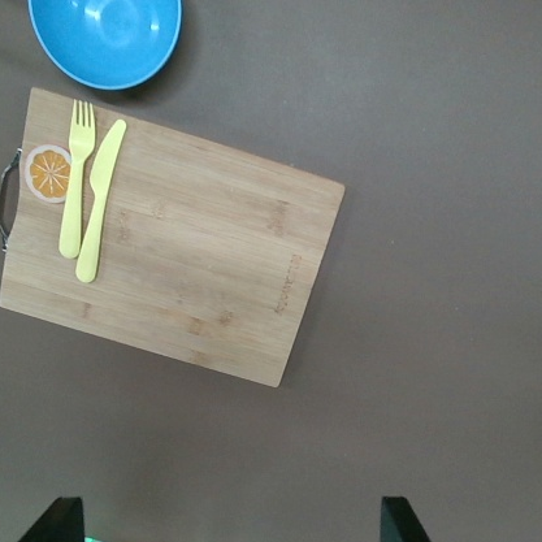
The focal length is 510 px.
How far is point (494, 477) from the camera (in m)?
0.624
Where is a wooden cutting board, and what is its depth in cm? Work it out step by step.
Location: (196, 261)
Endpoints: (18, 196), (311, 288)
Size in pixels = sqrt((311 - 18)**2 + (288 - 196)**2) = 307 px
Actual size ~ 32.5 cm
Distance from the camera = focal length * actual size / size in pixels = 510 * 32.5 / 307 = 54.0 cm
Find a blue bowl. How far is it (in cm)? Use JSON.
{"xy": [107, 37], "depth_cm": 48.7}
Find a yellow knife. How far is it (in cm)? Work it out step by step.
Location: (100, 198)
Endpoints: (82, 280), (113, 124)
Size in pixels = sqrt((113 - 82)**2 + (280 - 124)**2) = 159 px
Actual size ~ 16.7 cm
Distance from the camera = focal length * actual size / size in pixels = 510 * 16.7 / 159 = 53.6 cm
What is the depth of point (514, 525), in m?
0.642
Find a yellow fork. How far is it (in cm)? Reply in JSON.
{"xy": [76, 181], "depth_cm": 51.6}
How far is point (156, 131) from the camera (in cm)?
50.8
